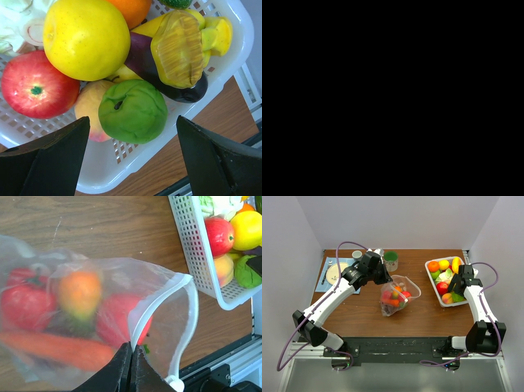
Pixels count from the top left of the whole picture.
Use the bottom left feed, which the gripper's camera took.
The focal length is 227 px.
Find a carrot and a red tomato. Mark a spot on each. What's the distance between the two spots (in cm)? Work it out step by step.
Carrot: pixel (55, 348), depth ≈ 25.4 cm
Red tomato: pixel (23, 301), depth ≈ 26.9 cm
Difference in the image plane ≈ 7.0 cm
Depth difference = 26.9 - 25.4 = 1.5 cm
Distance = √(difference in the image plane² + depth difference²) = √(7.0² + 1.5²) = 7.2 cm
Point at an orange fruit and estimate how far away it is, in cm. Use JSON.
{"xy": [80, 292], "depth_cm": 25.0}
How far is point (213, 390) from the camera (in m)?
0.551
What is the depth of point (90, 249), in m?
0.389
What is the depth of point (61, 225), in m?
0.358
